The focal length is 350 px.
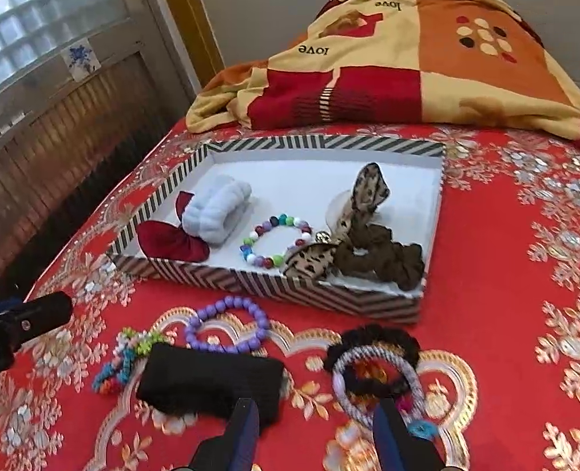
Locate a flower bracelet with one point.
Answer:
(126,358)

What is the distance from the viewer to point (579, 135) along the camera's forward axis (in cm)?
37.1

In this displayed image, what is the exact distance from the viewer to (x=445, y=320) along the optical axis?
0.241 metres

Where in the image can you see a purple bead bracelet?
[226, 323]

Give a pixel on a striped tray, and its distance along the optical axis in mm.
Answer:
(261,286), 281 mm

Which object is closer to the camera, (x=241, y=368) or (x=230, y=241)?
(x=241, y=368)

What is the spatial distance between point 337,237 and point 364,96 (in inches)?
11.11

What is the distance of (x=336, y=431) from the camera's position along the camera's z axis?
19.9 cm

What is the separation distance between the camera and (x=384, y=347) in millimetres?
235

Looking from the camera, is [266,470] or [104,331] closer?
[266,470]

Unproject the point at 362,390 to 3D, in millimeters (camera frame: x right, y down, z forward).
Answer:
(45, 95, 199)

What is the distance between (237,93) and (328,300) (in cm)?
51.2

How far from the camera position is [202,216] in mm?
347

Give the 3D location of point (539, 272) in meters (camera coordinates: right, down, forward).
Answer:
(0.215, 0.020, 0.251)

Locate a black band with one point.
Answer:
(209,386)

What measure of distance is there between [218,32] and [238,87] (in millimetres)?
420

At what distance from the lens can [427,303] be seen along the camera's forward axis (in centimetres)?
25.6

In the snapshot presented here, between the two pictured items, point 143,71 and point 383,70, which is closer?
point 383,70

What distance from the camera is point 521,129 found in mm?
431

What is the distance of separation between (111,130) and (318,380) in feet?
2.337

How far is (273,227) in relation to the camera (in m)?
0.365
